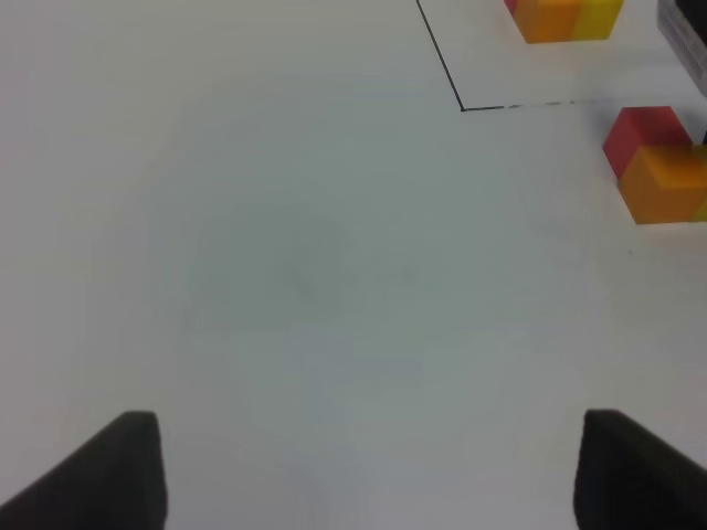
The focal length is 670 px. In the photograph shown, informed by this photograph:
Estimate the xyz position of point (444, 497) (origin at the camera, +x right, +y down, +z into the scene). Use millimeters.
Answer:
(45, 120, 354)

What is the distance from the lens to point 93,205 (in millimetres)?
459

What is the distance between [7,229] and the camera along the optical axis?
0.442 metres

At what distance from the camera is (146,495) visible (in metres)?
0.112

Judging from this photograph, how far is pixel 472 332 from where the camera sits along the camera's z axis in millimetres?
417

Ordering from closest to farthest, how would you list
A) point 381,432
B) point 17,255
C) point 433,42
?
point 381,432 < point 17,255 < point 433,42

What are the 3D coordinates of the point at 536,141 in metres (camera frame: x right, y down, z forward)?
(0.138, -0.100, 0.525)

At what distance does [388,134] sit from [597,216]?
0.167m

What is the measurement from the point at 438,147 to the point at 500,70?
11.6cm

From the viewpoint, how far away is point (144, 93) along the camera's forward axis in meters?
0.531

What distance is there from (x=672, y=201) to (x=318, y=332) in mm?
259

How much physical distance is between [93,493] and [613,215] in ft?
1.484

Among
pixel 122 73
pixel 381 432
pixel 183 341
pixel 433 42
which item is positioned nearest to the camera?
pixel 381 432

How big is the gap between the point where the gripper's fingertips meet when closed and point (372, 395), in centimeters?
26.7

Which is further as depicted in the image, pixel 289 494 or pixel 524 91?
pixel 524 91

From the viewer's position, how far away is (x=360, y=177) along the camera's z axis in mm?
492

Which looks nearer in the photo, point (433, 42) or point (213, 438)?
point (213, 438)

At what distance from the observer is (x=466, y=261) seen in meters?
0.451

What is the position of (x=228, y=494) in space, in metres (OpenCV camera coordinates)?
(-0.068, 0.116, 0.348)

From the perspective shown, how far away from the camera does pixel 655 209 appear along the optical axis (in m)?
0.469

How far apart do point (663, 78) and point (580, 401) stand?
1.091ft

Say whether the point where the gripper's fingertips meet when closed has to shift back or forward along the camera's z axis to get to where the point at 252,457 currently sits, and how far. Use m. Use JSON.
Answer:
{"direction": "forward", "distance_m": 0.237}

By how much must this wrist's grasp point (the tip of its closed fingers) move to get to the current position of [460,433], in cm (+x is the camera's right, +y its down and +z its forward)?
(5.3, 6.2, 25.3)

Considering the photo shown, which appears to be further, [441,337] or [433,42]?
[433,42]

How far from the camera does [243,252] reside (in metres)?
0.444

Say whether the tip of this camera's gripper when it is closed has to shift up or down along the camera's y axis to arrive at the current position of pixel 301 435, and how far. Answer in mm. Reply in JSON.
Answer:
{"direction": "down", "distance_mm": 62}

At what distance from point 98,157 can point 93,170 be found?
1.3 cm
